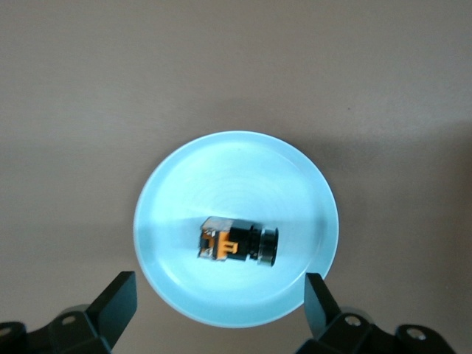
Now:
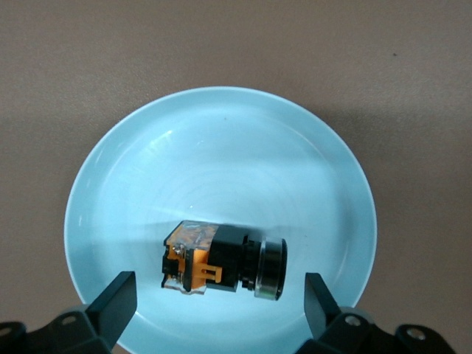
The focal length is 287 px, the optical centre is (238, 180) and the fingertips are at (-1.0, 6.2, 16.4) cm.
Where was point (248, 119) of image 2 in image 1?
[254, 150]
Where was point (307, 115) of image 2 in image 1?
[293, 149]
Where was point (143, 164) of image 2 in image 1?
[185, 178]
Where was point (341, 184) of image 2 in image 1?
[315, 194]
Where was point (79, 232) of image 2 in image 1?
[142, 222]
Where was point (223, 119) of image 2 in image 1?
[238, 150]
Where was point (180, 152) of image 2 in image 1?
[209, 170]
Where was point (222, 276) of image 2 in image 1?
[237, 249]
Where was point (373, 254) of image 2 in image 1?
[337, 240]
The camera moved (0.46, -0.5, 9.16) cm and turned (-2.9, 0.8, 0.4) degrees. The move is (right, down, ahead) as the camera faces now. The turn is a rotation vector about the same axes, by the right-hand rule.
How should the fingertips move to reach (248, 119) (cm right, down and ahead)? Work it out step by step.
Same point in image 1: (254, 150)
Lens distortion: small
With the camera's turn undone = (254, 150) rotated by (2.9, -0.8, -0.4) degrees = (250, 135)
Parallax in y = 135 - 119 = 16 px
Pixels from centre = 135 - 180 = -45 px
Depth = (focal length · move down - pixels from centre · move ahead) / parallax = (287 · (-0.5) - (-45) · 9.16) / 16 = (-143.5 - (-412.2)) / 16 = 268.7 / 16 = 16.8 cm
Right of the camera = (x - centre x) · depth / focal length = (248 - 238) · 16.8 / 287 = 0.6 cm
Down from the camera = (y - centre y) · depth / focal length = (119 - 180) · 16.8 / 287 = -3.6 cm
Offset = (right, down, depth) - fingertips = (0.6, -3.6, 16.8) - (-1.0, 6.2, 16.4) = (1.6, -9.8, 0.4) cm
If I closed now, would that point be between the fingertips? no
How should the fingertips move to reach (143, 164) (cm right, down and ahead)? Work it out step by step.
Same point in image 1: (185, 178)
Lens distortion: small
With the camera's turn undone = (185, 178) rotated by (2.9, -0.8, -0.4) degrees = (181, 164)
Parallax in x = 181 - 143 = 38 px
Pixels from centre = 181 - 238 = -57 px
Depth = (focal length · move right - pixels from centre · move ahead) / parallax = (287 · 0.46 - (-57) · 9.16) / 38 = (132.02 - (-522.12)) / 38 = 654.14 / 38 = 17.2 cm
Right of the camera = (x - centre x) · depth / focal length = (143 - 238) · 17.2 / 287 = -5.7 cm
Down from the camera = (y - centre y) · depth / focal length = (164 - 180) · 17.2 / 287 = -1.0 cm
Offset = (right, down, depth) - fingertips = (-5.7, -1.0, 17.2) - (-1.0, 6.2, 16.4) = (-4.7, -7.2, 0.8) cm
If I closed now, would that point be between the fingertips? no
